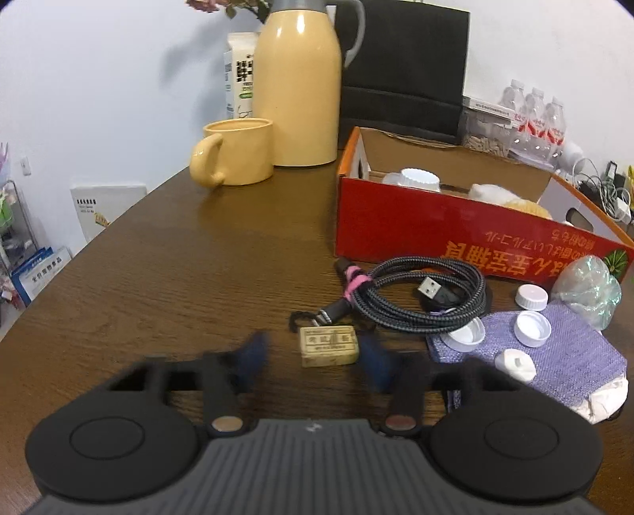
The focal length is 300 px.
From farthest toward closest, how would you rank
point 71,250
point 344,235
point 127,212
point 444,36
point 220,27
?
point 71,250
point 220,27
point 444,36
point 127,212
point 344,235

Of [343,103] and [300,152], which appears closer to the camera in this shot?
[300,152]

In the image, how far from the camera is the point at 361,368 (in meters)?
0.16

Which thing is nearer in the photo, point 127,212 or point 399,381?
point 399,381

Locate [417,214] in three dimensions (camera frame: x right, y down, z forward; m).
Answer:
(0.074, -0.037, 0.202)

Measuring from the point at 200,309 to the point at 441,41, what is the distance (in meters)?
0.57

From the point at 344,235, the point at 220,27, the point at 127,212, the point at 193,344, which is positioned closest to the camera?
the point at 193,344

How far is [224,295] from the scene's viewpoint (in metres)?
0.20

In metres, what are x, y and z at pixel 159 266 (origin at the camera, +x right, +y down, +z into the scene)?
(-0.135, 0.001, 0.230)

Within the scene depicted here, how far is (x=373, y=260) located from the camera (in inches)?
9.27

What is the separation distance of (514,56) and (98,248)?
850 mm

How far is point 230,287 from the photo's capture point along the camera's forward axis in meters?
0.21

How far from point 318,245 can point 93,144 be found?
95.3 centimetres

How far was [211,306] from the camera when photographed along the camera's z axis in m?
0.20

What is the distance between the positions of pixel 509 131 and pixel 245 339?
1.897 ft

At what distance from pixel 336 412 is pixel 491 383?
0.275ft

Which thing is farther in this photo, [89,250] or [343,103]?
[343,103]

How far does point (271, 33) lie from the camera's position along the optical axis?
1.060 ft

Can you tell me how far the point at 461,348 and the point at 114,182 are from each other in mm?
1044

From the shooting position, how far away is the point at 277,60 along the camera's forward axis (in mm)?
338

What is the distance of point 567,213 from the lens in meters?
0.30

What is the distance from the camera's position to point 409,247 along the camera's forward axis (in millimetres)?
221

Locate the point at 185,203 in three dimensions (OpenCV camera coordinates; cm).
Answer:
(-15.7, -7.4, 32.8)
